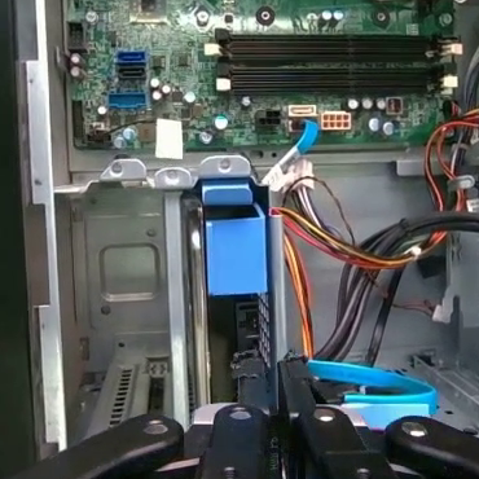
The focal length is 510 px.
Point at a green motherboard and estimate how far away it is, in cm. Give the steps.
Position in the image: (219, 14)
Edge pixels: (66, 13), (453, 13)
Size in pixels = 453 - 66 = 387 px
Actual size: about 24.8 cm
Distance = focal length * actual size / size in pixels = 510 * 24.8 / 387 = 32.7 cm
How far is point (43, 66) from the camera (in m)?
0.162
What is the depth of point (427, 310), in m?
0.354
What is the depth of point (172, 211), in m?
0.181
